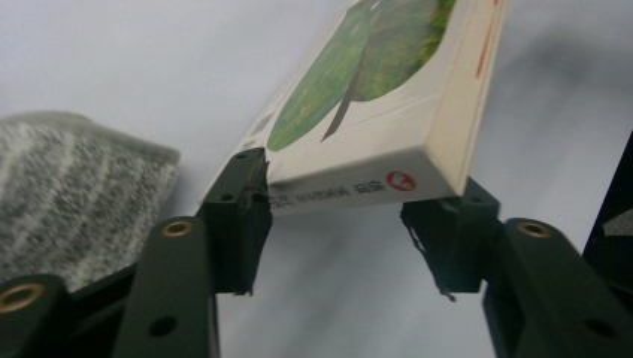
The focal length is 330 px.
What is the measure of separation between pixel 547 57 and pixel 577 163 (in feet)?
0.323

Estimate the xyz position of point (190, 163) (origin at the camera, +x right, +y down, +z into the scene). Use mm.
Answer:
(-71, -9, 181)

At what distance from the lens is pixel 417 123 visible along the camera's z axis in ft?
0.251

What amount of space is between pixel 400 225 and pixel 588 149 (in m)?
0.150

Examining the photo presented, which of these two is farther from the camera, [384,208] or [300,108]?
[384,208]

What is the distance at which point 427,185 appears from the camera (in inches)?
3.04

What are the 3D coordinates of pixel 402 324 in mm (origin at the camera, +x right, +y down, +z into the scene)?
(41, 70, 156)

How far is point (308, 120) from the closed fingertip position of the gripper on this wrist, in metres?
0.036

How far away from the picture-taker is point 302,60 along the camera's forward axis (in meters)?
0.225

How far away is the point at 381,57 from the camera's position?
122 millimetres

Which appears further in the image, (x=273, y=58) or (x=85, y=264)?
(x=273, y=58)

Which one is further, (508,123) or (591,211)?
(508,123)

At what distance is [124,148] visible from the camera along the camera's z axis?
0.445ft

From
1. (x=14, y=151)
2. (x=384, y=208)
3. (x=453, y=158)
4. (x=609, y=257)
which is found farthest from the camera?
(x=609, y=257)

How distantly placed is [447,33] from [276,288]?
12.8 cm

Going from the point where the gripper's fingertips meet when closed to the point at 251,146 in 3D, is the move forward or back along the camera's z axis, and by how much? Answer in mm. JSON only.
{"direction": "forward", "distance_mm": 63}

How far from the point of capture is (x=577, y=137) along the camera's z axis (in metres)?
0.221

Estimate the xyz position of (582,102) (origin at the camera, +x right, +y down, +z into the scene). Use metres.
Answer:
(0.196, -0.057, 0.237)

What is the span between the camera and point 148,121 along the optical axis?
0.625ft

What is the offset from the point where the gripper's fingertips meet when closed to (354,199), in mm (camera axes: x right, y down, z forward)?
(6, 10, -14)

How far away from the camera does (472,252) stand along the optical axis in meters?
0.079

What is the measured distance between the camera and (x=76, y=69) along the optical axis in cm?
20.1

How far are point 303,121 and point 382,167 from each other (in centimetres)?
6.7

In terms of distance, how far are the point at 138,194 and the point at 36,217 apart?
0.115 feet

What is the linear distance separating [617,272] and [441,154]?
11.88 inches

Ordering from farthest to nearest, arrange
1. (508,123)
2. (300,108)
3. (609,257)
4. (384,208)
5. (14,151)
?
(609,257)
(508,123)
(384,208)
(300,108)
(14,151)

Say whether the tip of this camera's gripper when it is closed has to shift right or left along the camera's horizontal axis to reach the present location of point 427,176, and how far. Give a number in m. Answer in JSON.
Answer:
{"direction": "right", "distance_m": 0.021}
